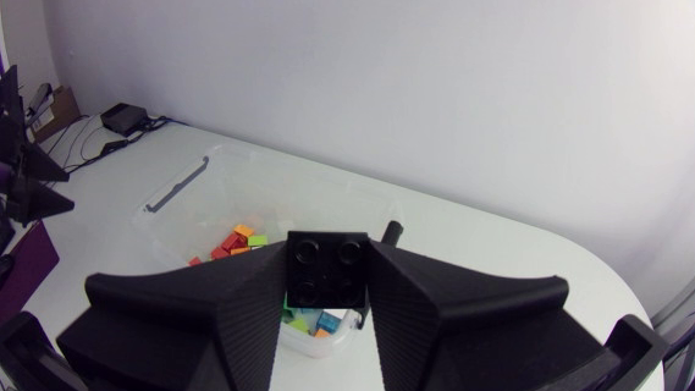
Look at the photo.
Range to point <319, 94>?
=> The depth is 54.0 centimeters.
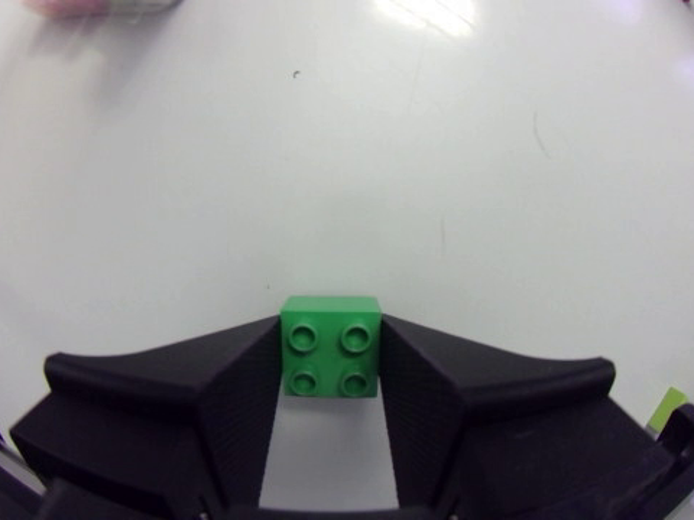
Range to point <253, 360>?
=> The depth is 7.3 centimeters.
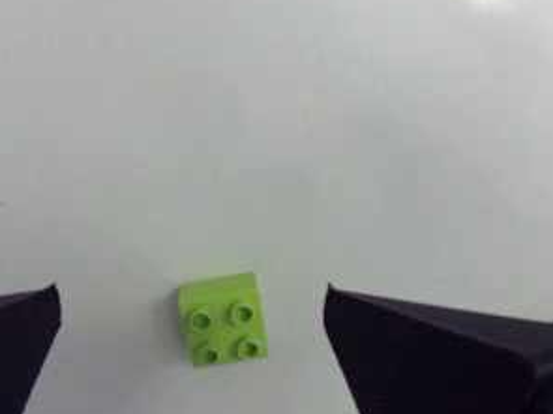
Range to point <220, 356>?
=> The depth is 15.7 centimeters.
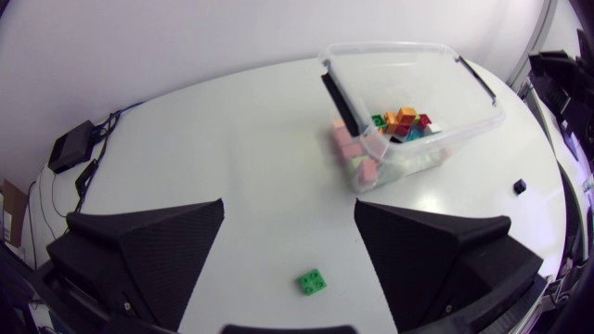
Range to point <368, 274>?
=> The depth is 26.4 centimeters.
